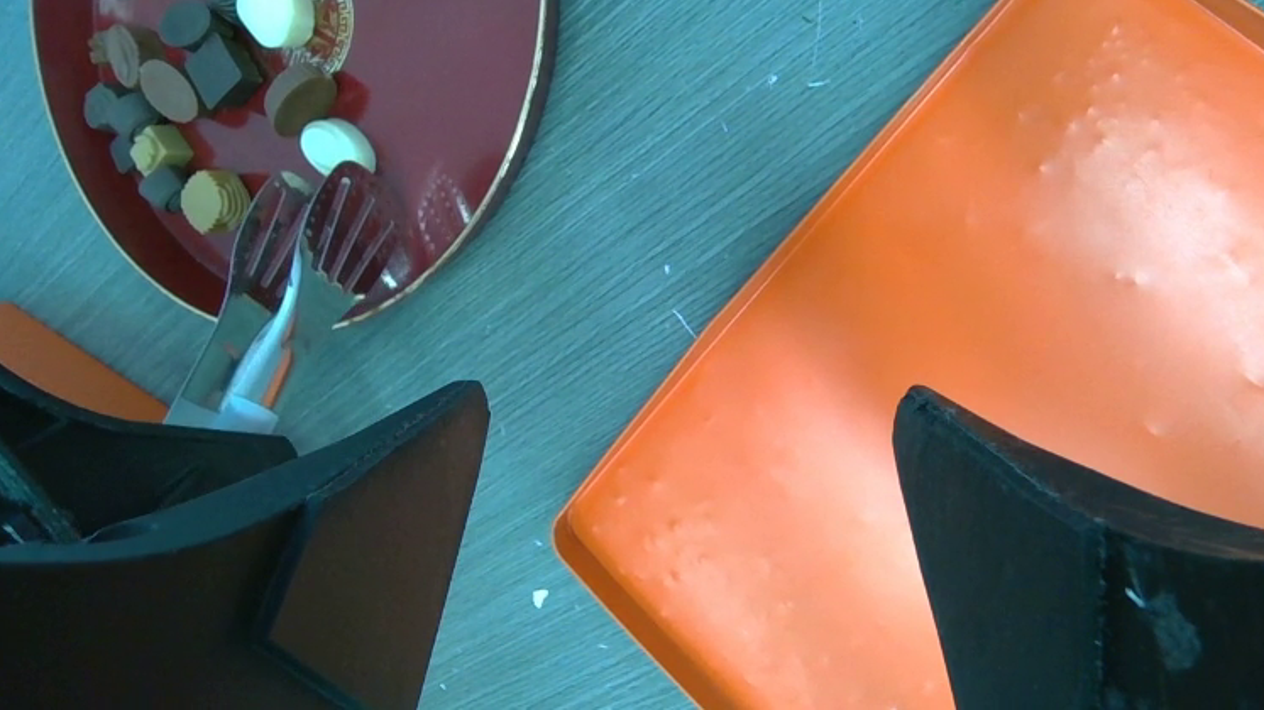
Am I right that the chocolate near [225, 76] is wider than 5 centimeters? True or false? false
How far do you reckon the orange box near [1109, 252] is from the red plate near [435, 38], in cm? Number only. 29.1
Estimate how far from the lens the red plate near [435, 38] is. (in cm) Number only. 32.7
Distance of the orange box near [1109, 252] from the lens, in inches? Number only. 10.1
